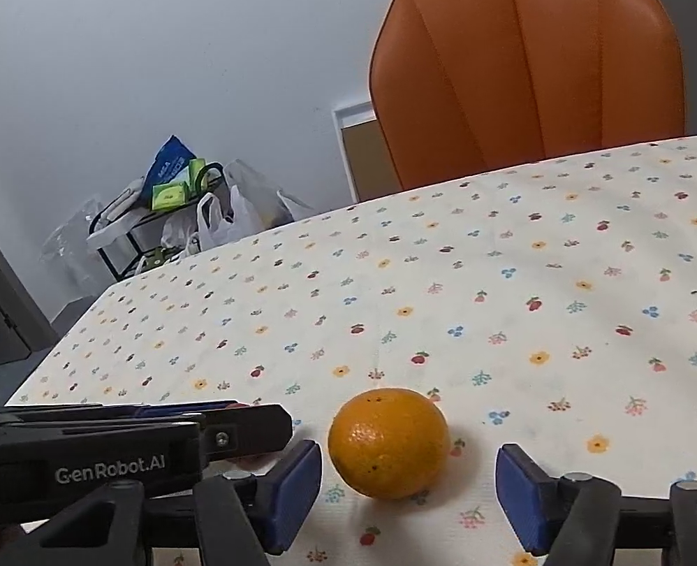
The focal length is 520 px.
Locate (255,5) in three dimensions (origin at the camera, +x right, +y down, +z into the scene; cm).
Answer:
(-33.9, -95.5, 160.1)

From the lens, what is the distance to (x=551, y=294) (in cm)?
22.4

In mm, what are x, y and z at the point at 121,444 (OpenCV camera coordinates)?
(-58, 39, 118)

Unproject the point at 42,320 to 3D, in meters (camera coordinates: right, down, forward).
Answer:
(-1.719, 0.169, 2.553)

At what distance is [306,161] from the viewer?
74.84 inches

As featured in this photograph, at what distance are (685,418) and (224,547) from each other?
15.2 cm

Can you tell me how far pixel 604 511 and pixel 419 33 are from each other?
2.684 feet

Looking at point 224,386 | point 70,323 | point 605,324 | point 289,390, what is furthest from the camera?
point 70,323

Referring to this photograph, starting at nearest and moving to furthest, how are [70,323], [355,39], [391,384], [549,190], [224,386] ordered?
[391,384] < [224,386] < [549,190] < [355,39] < [70,323]

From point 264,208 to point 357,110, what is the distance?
0.46 m

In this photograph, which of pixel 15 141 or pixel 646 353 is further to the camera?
pixel 15 141

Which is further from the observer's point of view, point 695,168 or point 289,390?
point 695,168

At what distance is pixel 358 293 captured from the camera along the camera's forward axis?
0.968 feet

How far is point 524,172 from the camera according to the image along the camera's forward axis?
1.141ft

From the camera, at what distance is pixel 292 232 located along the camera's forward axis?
40.7cm

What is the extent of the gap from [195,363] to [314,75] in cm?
160.4

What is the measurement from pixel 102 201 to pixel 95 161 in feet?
0.64

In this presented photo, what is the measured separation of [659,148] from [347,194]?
164.1cm

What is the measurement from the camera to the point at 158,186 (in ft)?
6.22

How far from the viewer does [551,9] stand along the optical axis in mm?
685

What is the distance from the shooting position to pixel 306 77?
172.2cm

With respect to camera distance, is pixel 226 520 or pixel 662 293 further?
pixel 662 293

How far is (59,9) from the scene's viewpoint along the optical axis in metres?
1.68
